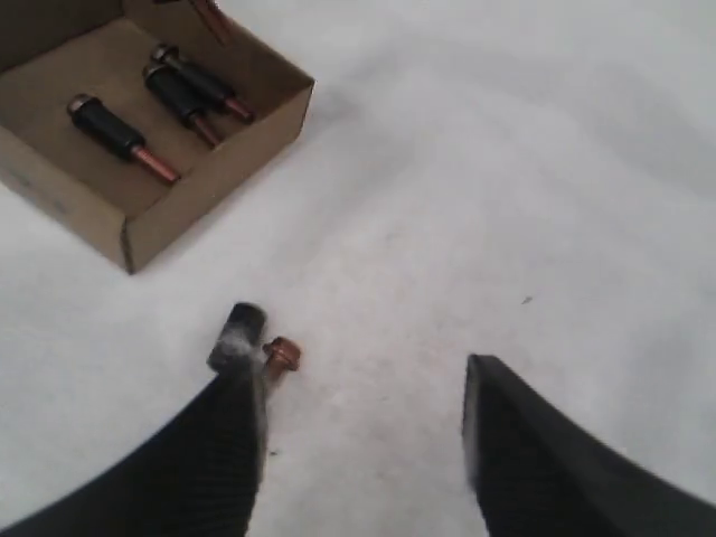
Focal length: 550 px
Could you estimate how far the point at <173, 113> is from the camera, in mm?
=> 328 mm
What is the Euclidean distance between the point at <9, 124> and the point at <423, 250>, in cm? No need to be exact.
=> 24 cm
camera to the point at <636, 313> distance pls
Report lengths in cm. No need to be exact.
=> 34 cm
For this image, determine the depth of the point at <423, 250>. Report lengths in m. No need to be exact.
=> 0.33 m
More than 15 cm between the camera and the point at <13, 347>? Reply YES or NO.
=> YES
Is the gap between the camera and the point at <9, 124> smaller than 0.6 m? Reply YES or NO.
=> YES
